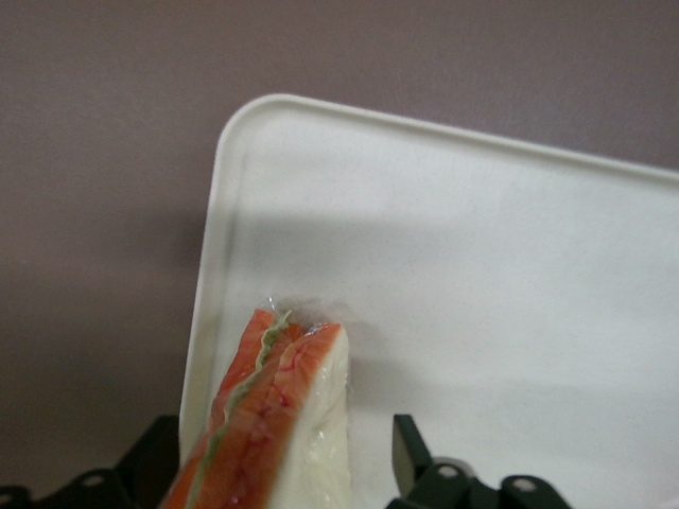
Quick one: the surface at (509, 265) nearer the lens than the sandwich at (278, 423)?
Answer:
nope
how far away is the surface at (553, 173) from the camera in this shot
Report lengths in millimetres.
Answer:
about 212 mm
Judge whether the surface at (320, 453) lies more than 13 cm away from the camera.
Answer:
yep
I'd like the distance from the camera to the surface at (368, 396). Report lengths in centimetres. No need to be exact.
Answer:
about 24 cm
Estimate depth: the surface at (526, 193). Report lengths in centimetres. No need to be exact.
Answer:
about 21 cm
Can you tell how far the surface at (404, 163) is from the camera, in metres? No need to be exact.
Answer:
about 0.22 m
